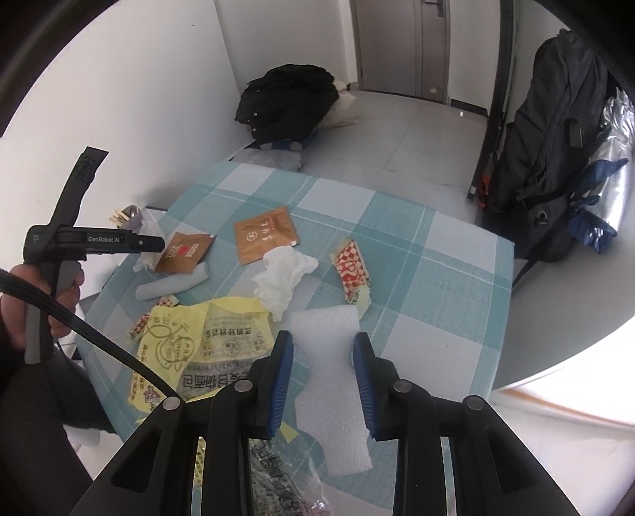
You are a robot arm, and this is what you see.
1. Is point column 343, row 276 in front of point column 189, row 380, as seen from the camera?
No
2. In terms of distance to the camera, which is greater: point column 438, row 366 or point column 488, row 272?
It's point column 488, row 272.
3. Check whether point column 474, row 96 lies at a greater depth than point column 186, row 335.
Yes
